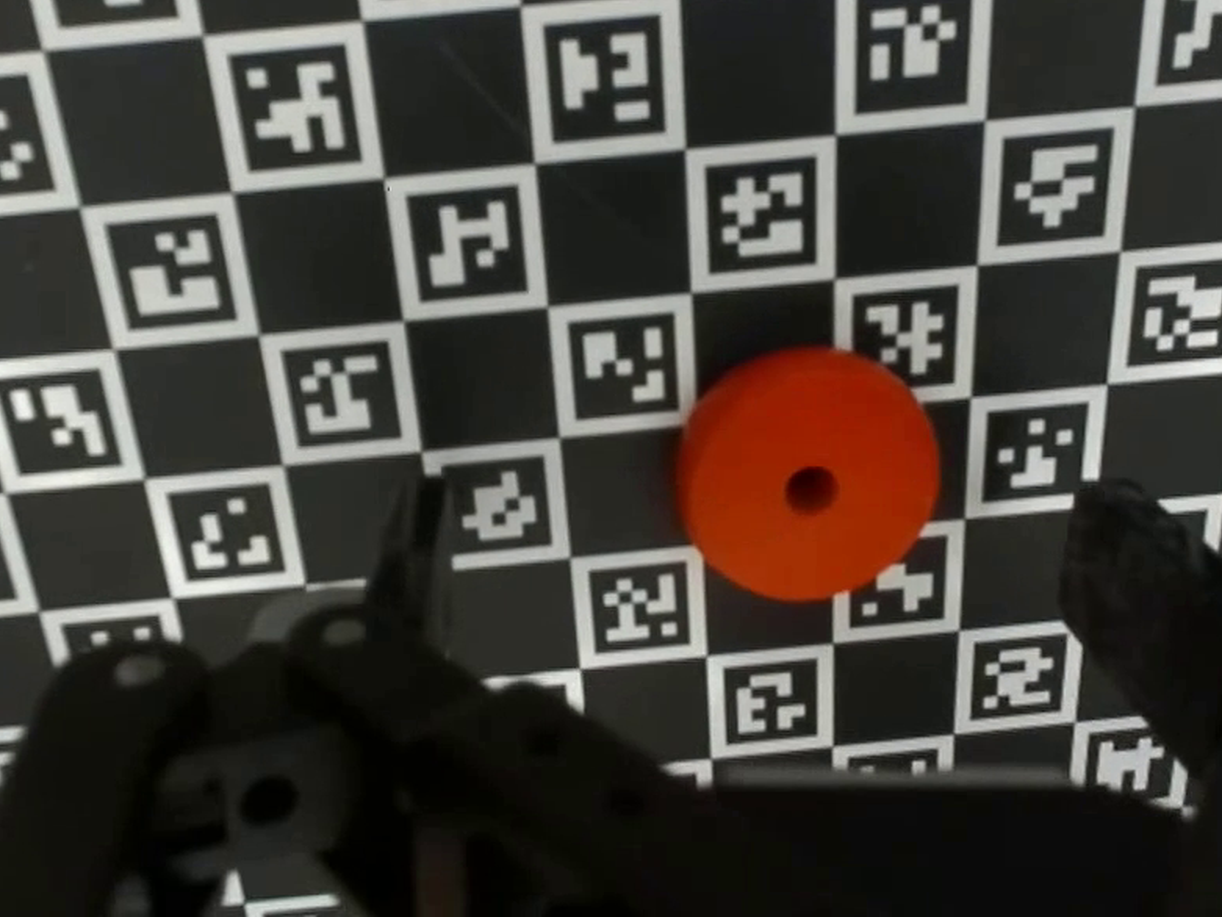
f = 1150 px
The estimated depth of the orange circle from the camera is 6in.
